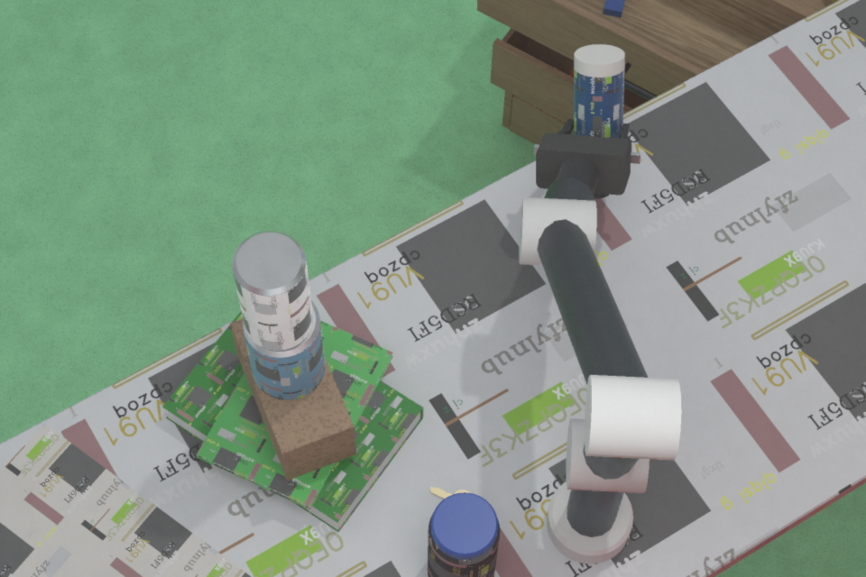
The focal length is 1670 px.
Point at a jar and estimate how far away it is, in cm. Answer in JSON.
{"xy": [463, 537], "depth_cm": 157.6}
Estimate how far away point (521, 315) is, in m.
1.852
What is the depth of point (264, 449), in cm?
173.1
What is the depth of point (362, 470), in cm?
173.3
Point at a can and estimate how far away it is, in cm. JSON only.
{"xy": [273, 289], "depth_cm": 147.2}
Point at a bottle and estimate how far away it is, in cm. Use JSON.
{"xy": [598, 92], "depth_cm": 180.9}
